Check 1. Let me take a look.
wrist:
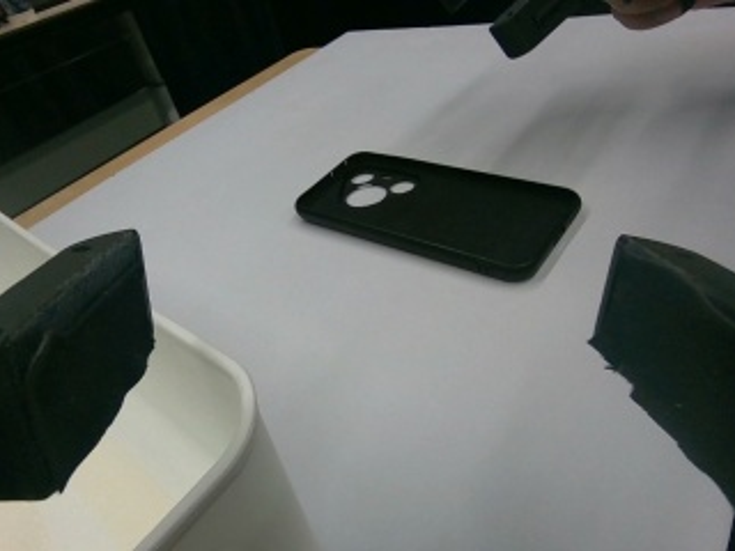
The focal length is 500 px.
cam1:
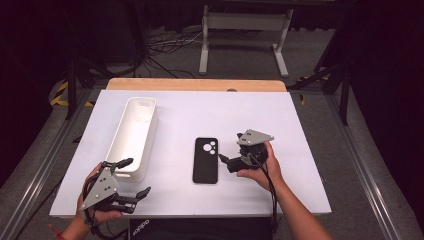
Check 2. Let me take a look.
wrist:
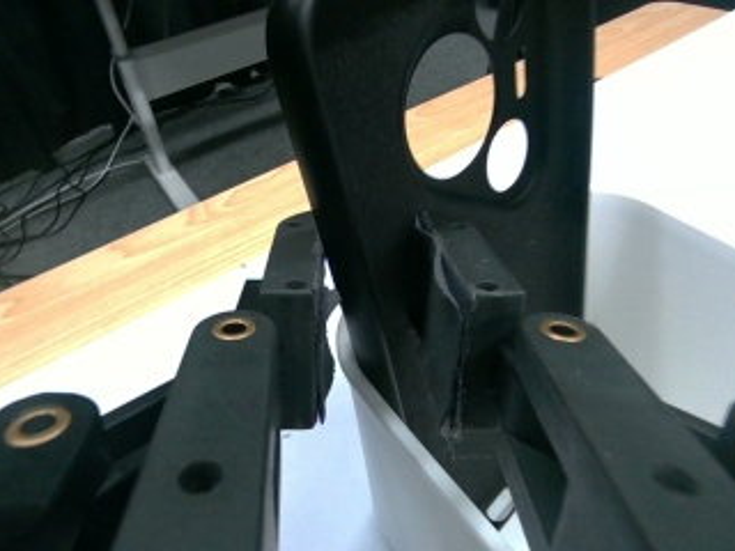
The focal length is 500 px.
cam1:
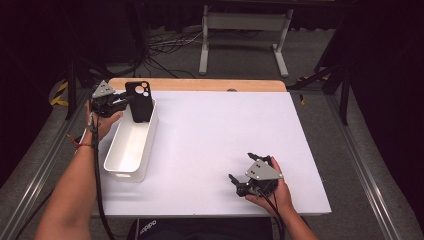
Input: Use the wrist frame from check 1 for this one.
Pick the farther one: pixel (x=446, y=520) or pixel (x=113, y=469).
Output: pixel (x=113, y=469)
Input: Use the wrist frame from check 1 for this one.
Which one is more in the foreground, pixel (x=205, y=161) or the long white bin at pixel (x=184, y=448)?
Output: long white bin at pixel (x=184, y=448)
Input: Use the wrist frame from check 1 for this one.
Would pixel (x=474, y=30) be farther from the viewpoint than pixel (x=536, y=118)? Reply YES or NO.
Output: YES
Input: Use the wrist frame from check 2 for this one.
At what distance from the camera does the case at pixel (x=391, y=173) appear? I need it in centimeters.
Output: 9
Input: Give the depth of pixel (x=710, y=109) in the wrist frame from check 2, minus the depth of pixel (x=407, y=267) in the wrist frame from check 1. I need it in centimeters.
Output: 9
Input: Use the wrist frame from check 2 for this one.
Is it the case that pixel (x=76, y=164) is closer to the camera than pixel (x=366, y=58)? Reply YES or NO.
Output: NO
